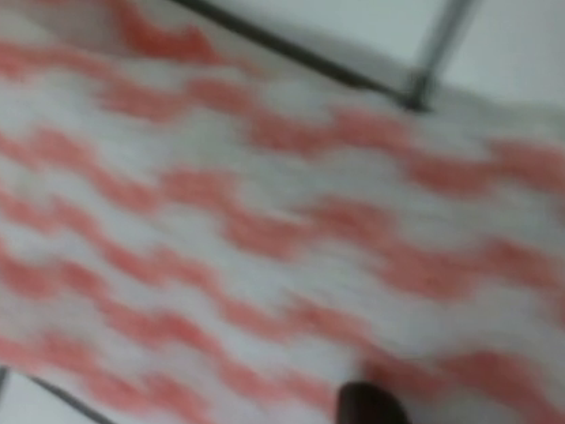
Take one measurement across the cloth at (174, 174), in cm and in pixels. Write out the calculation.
Physical size ≈ 6.2 cm
Opposite edges: (100, 404), (215, 48)
Apparent size = sqrt((215 - 100)^2 + (404 - 48)^2) = 374 px
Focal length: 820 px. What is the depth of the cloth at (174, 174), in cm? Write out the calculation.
Depth = focal length * physical size / apparent size = 820 * 6.2 / 374 = 13.6 cm
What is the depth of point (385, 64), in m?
0.11
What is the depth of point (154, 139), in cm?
12.3
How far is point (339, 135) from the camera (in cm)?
11.8
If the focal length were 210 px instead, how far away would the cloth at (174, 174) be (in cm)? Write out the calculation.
Depth = focal length * physical size / apparent size = 210 * 6.2 / 374 = 3.5 cm
